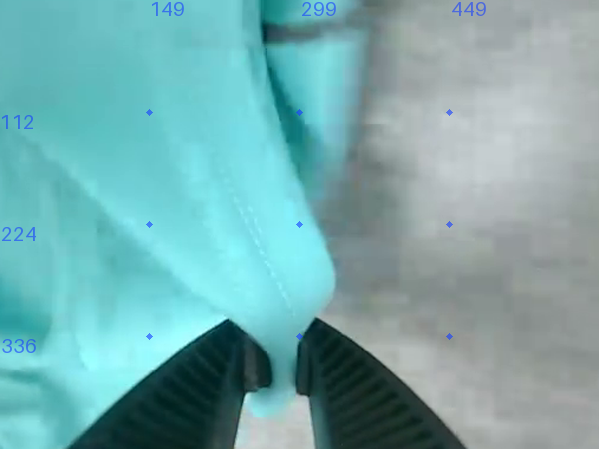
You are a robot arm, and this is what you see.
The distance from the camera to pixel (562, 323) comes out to 6.2 inches.
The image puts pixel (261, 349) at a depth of 4.9 inches.
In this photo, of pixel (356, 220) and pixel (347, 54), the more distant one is pixel (356, 220).
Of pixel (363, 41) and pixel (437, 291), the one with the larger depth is pixel (437, 291).
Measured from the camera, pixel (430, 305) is 6.1 inches away.
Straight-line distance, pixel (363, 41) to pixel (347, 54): 0.2 inches.
